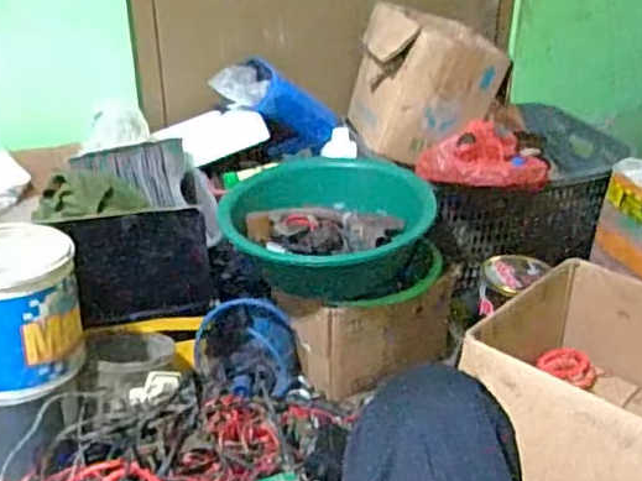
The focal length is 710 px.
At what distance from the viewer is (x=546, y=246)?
141.7 cm

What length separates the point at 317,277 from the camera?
47.55 inches

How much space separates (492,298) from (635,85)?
101.8cm

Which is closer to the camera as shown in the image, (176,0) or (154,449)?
(154,449)

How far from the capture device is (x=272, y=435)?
1033 millimetres

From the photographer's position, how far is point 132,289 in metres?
1.226

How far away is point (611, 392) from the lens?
1.261 m

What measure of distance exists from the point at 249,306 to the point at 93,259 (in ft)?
0.884

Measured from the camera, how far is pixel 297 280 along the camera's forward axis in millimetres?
1241

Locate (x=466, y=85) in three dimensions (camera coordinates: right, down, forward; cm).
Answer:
(27.7, -29.0, 133.2)

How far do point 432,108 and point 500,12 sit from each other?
482 mm

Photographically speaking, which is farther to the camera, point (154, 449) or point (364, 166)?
point (364, 166)

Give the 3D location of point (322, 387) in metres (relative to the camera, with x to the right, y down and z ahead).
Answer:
(0.005, 0.260, 1.252)

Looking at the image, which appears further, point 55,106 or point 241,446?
point 55,106

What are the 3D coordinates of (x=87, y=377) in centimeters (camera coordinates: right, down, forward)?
(-34.9, 20.8, 109.9)

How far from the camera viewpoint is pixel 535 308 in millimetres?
1213

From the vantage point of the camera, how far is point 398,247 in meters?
1.168

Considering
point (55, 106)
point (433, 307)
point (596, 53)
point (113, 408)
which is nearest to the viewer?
point (113, 408)

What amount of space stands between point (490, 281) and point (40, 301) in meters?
0.775

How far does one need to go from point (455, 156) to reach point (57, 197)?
67.2cm

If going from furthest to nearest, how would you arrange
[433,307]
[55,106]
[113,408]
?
[55,106], [433,307], [113,408]

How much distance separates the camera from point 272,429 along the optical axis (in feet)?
3.416

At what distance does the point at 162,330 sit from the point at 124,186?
10.01 inches
